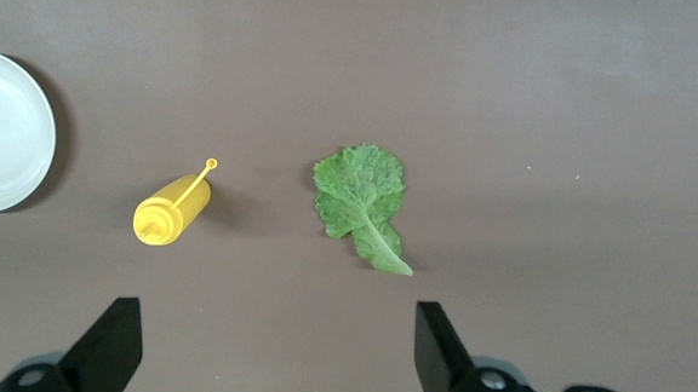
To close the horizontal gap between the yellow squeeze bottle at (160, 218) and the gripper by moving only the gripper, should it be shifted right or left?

left

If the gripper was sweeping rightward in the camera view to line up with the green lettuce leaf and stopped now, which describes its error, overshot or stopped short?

stopped short

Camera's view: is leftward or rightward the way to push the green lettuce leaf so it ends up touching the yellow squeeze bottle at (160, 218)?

leftward

